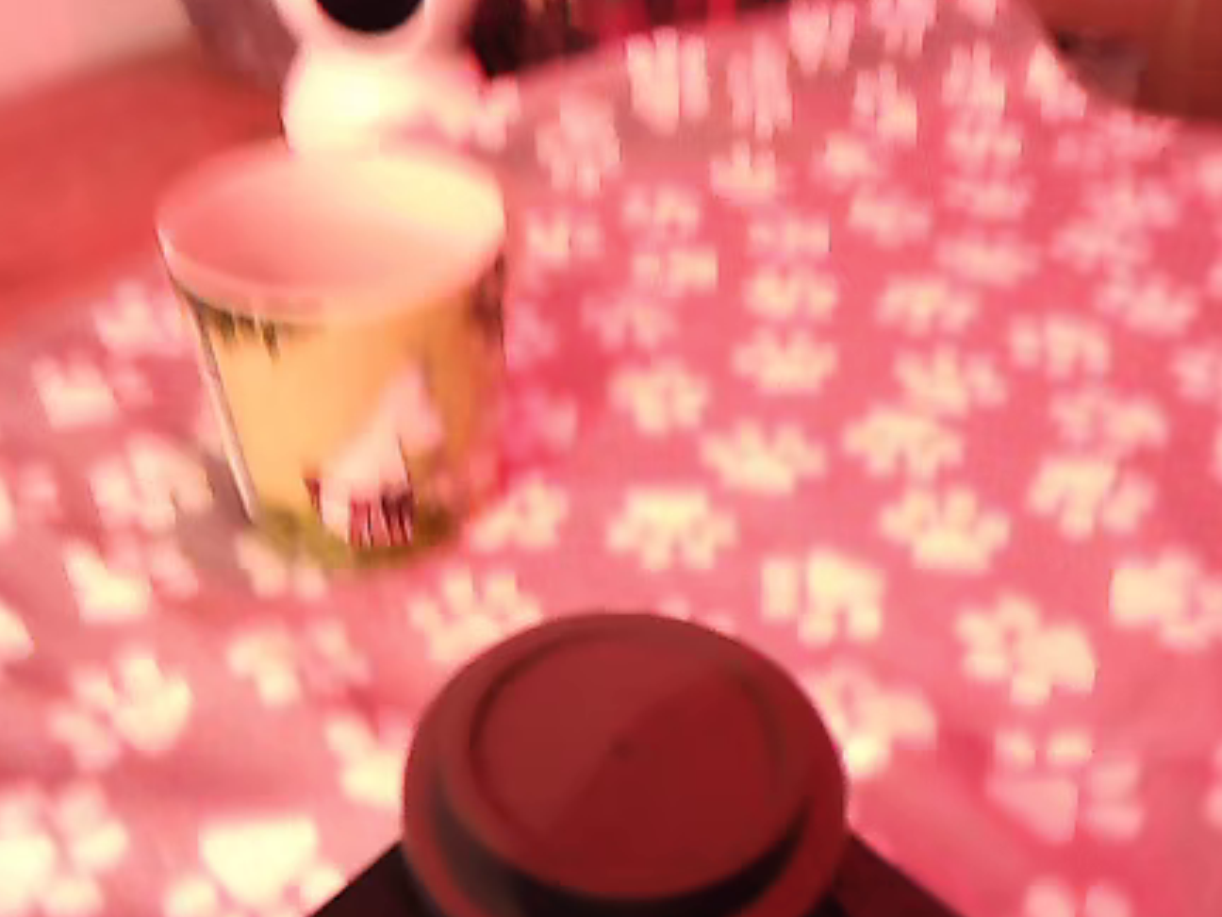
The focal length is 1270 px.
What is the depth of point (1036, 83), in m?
0.557
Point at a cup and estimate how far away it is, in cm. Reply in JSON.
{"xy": [343, 440], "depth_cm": 30.2}
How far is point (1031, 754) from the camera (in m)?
0.281
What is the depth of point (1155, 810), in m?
0.268
